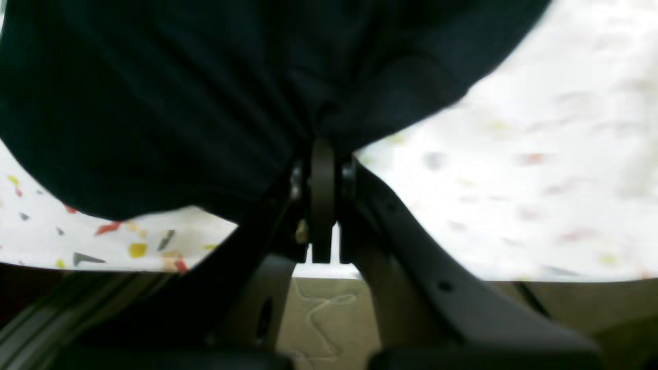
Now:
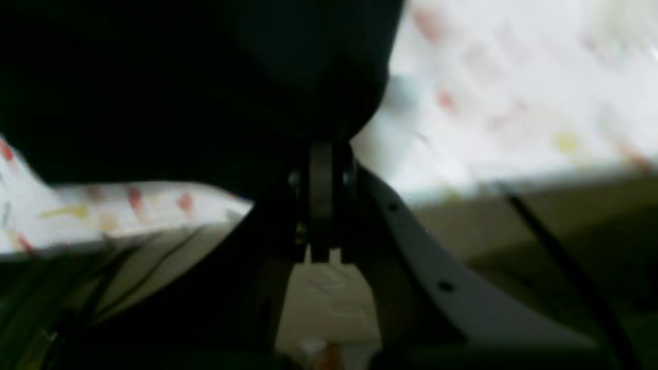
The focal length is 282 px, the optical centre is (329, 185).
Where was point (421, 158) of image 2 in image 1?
[508, 250]
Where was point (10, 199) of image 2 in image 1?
[180, 226]
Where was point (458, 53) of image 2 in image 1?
[550, 183]
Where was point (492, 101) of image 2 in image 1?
[568, 218]
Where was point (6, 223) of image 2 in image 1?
[167, 244]
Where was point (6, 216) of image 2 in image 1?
[170, 238]
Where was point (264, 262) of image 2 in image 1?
on the gripper
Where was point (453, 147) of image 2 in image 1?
[534, 246]
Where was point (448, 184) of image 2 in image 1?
[524, 273]
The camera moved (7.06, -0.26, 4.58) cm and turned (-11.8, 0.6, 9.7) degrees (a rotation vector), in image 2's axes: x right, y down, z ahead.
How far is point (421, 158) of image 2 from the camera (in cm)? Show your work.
Same point in image 1: (508, 250)
Lens distortion: small
With the camera's turn undone = (508, 250) rotated by (11.8, -0.6, -9.7) degrees = (505, 161)
Shift in x = 505 - 421 = 84 px
Pixels from centre = 505 - 329 = 176 px
Depth = (focal length * move right - pixels from centre * move ahead) / shift = (282 * 7.06 - 176 * 4.58) / 84 = (1990.92 - 806.08) / 84 = 1184.84 / 84 = 14.1 cm
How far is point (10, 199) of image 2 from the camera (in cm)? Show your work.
Same point in image 1: (180, 226)
Lens distortion: too large to triangulate
Depth ≈ 14.8 cm
